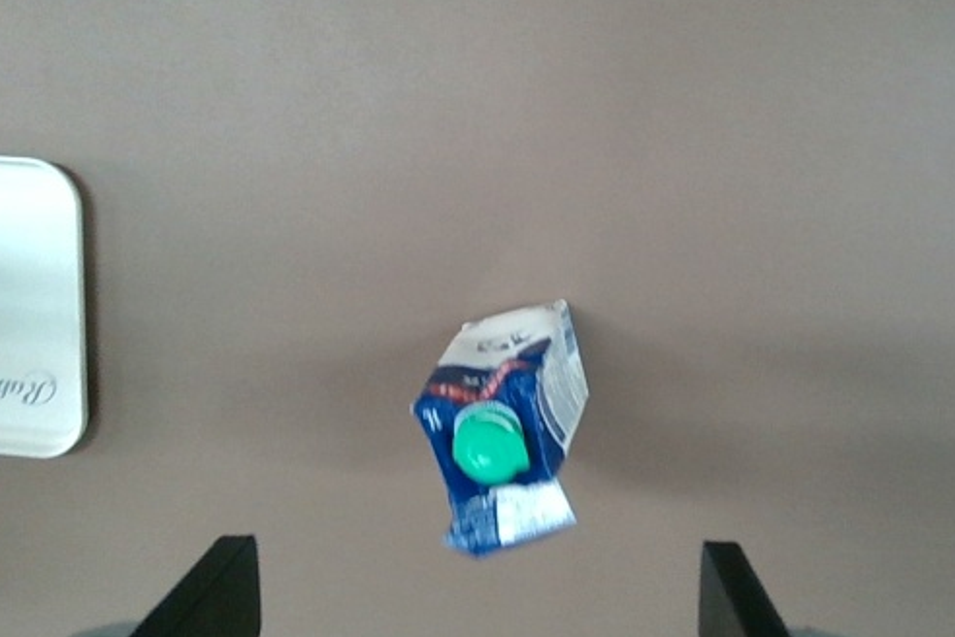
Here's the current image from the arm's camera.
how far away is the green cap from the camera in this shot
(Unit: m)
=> ~0.333 meters
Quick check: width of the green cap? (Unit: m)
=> ~0.033 meters
